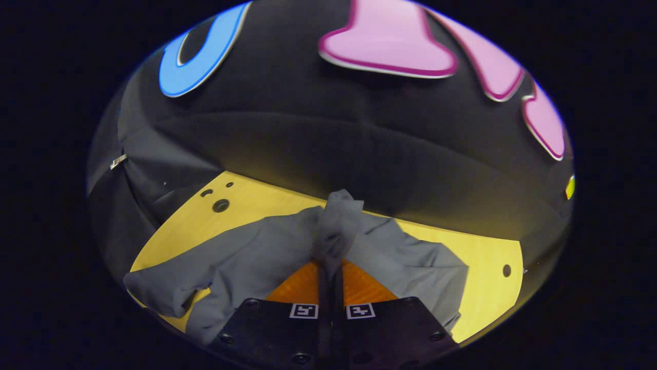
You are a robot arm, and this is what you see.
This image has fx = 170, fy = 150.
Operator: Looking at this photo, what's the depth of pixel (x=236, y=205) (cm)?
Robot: 35.6
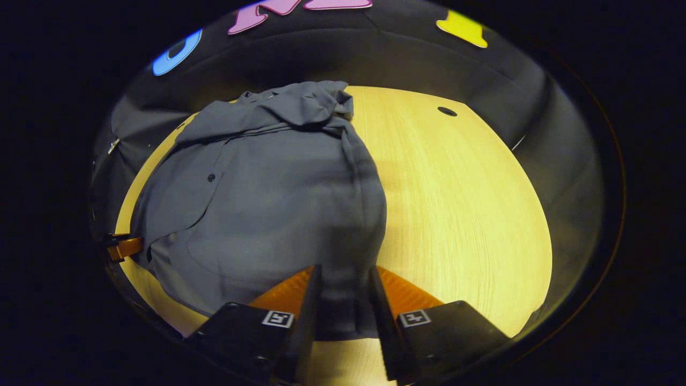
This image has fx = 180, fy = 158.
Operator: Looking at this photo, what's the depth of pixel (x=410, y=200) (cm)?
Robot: 17.9
